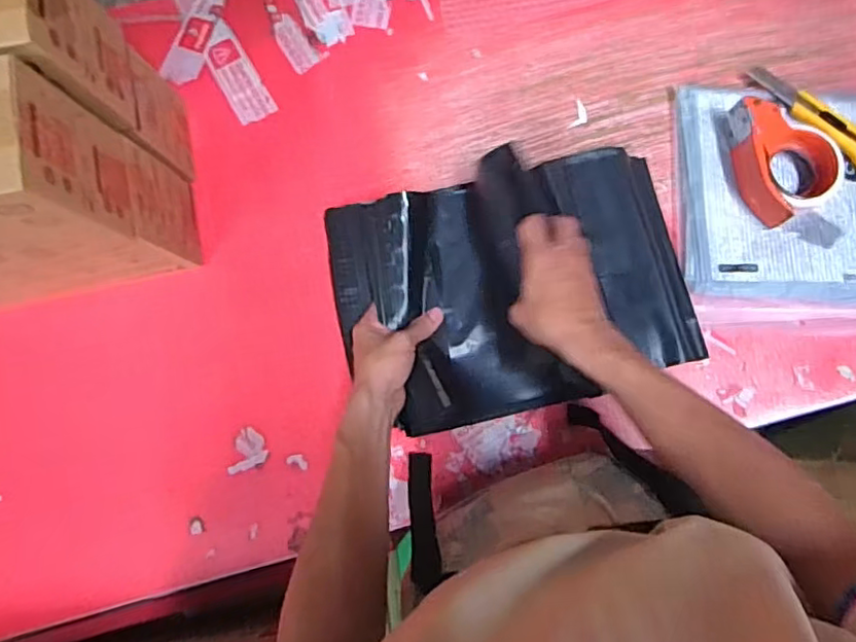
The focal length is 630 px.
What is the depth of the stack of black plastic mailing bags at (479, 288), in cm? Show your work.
Opposite edges: (341, 339), (667, 232)
Physical size ≈ 36.5 cm
Size in pixels = sqrt((667 - 341)^2 + (339 - 232)^2) = 343 px
Depth = focal length * physical size / size in pixels = 630 * 36.5 / 343 = 67.0 cm
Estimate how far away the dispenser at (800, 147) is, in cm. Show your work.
Opposite edges: (732, 108), (821, 197)
Physical size ≈ 14.6 cm
Size in pixels = sqrt((821 - 732)^2 + (197 - 108)^2) = 126 px
Depth = focal length * physical size / size in pixels = 630 * 14.6 / 126 = 73.0 cm
